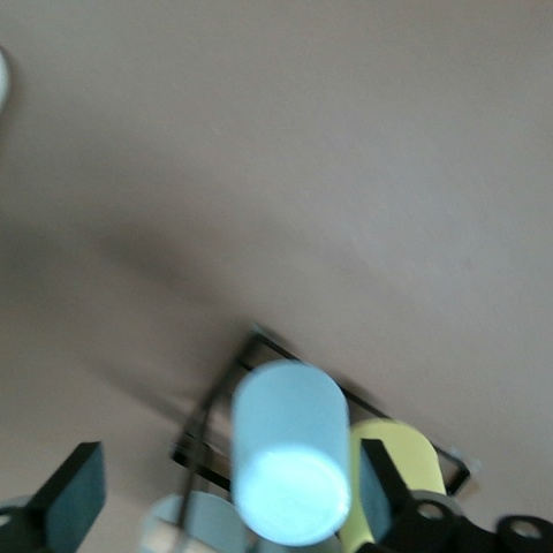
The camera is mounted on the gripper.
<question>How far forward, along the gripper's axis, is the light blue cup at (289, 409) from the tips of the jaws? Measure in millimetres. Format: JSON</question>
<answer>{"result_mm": 71}</answer>
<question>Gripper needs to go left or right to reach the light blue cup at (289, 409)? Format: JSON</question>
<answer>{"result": "right"}</answer>
